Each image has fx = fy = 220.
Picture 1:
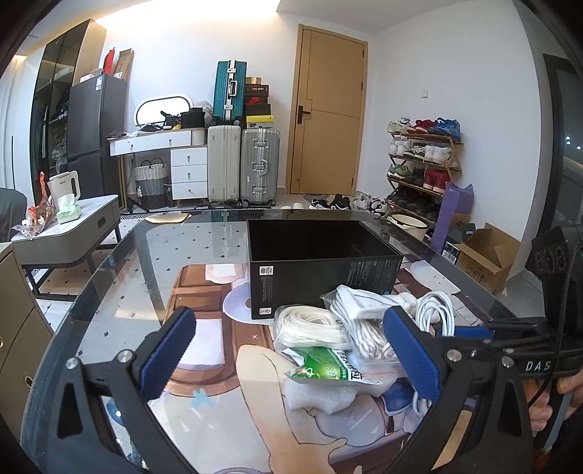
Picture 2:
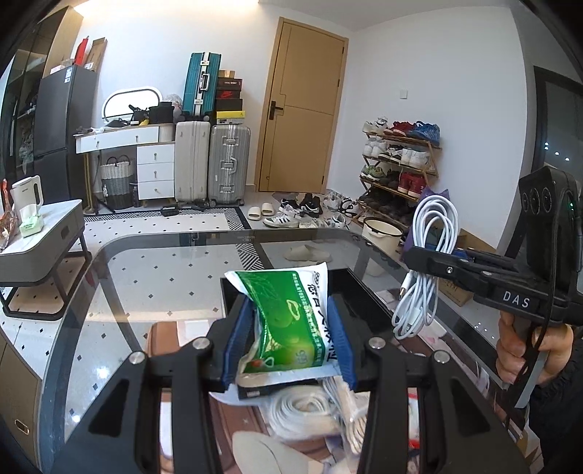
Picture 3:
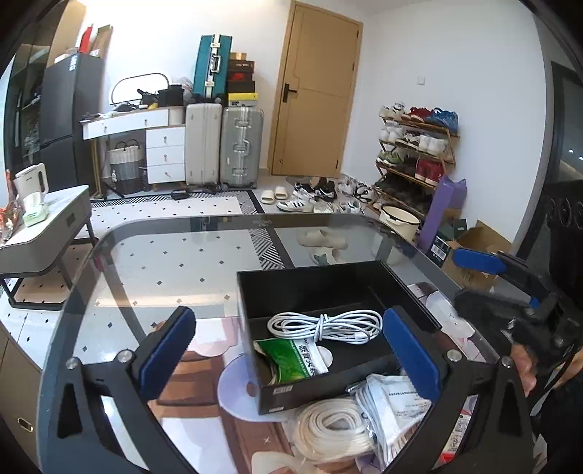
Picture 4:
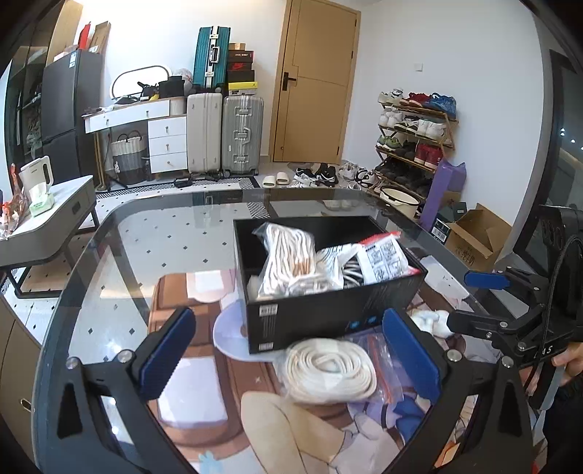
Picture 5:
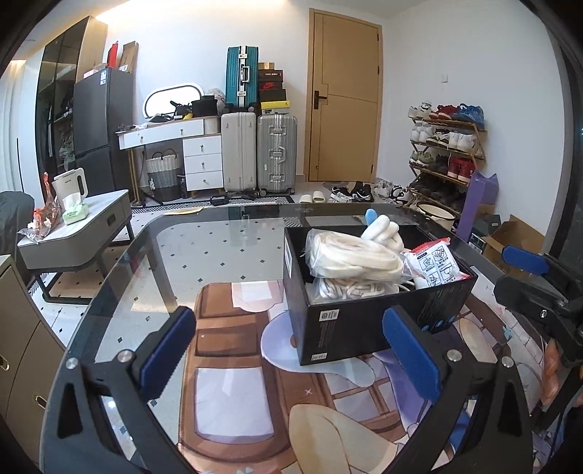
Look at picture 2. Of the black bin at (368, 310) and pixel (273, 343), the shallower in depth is pixel (273, 343).
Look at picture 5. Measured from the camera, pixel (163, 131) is 1527 millimeters away.
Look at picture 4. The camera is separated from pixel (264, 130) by 2208 millimeters.
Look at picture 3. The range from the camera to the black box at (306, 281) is 238 millimeters.
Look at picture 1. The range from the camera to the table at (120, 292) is 242 millimeters.
